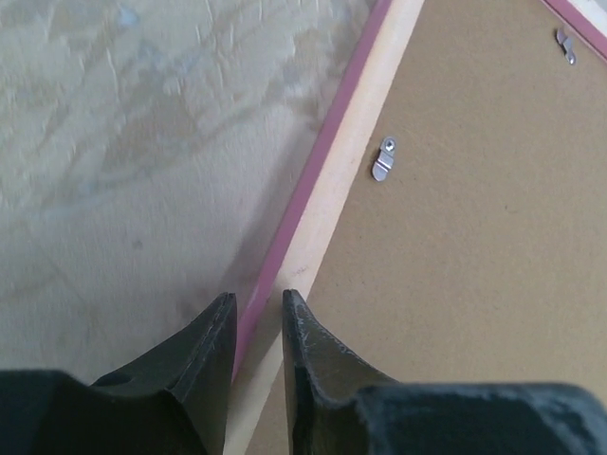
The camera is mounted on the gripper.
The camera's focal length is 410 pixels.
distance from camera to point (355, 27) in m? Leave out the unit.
0.19
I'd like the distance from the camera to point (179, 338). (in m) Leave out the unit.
0.10
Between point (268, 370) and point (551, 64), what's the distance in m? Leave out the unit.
0.23
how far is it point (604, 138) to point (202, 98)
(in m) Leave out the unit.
0.24
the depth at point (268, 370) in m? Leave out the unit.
0.15
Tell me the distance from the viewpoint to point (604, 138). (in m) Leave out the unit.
0.25
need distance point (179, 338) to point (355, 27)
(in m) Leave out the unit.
0.16
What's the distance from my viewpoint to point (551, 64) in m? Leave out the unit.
0.24
